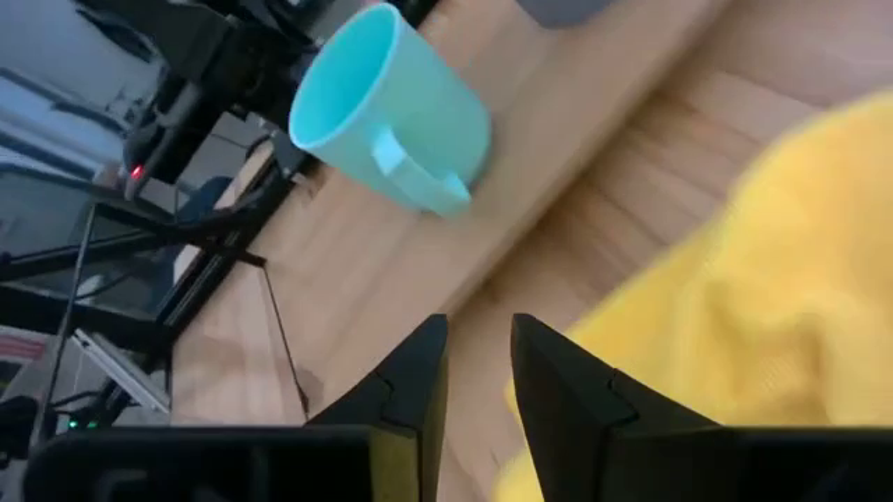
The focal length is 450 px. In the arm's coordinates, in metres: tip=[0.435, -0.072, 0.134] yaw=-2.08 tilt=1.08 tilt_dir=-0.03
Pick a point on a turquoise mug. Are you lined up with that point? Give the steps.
Turquoise mug: at (384, 113)
Spot straight below the gripper: (673, 418)
Error right in the picture: about -0.058 m
Error up in the picture: about 0.122 m
Picture right, in the arm's axes = (cos(yaw), sin(yaw)) = (cos(-2.08), sin(-2.08)) = (-0.487, -0.873)
Picture up, in the arm's axes = (-sin(yaw), cos(yaw)) = (0.873, -0.487)
Move = error right * picture right + error up * picture up = -0.058 * (-0.487, -0.873) + 0.122 * (0.873, -0.487) = (0.135, -0.009) m
New position = tip + move = (0.435, -0.072) + (0.135, -0.009) = (0.570, -0.081) m
Length of the move = sqrt(0.135^2 + (-0.009)^2) = 0.135 m
Lined up (within 0.02 m)? 0.135 >= 0.02, so no
